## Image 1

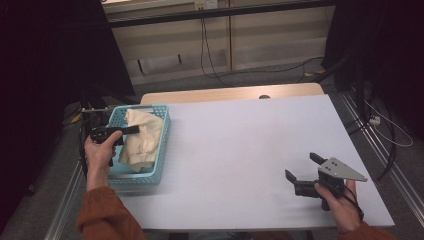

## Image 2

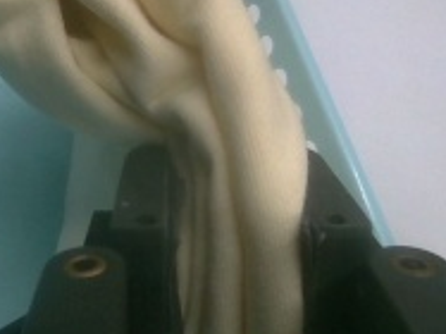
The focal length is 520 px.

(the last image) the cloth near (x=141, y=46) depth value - 90 millimetres
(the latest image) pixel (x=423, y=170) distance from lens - 351 millimetres
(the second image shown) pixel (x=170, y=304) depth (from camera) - 80 millimetres
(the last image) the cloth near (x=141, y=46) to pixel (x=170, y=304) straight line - 44 millimetres
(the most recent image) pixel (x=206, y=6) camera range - 89 millimetres
